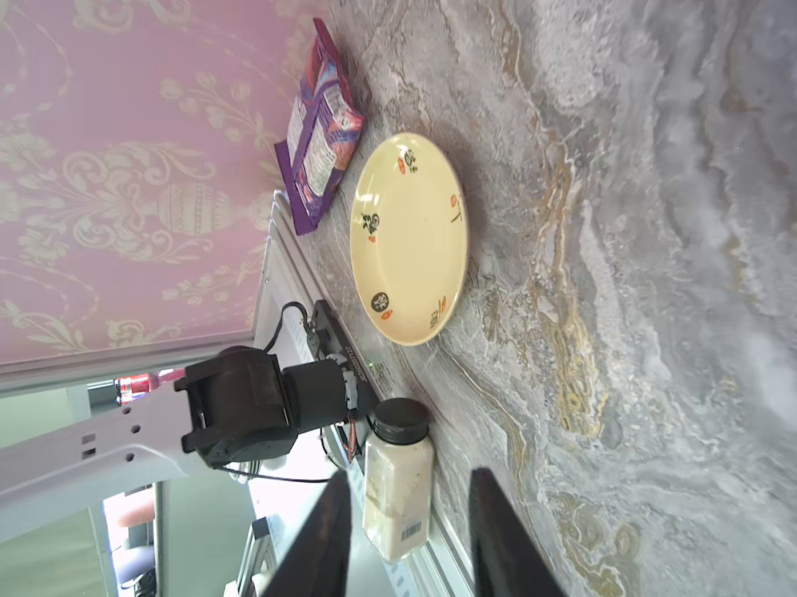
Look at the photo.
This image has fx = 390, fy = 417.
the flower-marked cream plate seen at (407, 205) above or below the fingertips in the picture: above
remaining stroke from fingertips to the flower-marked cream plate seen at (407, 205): 239 mm
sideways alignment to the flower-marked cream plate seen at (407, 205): 3 mm right
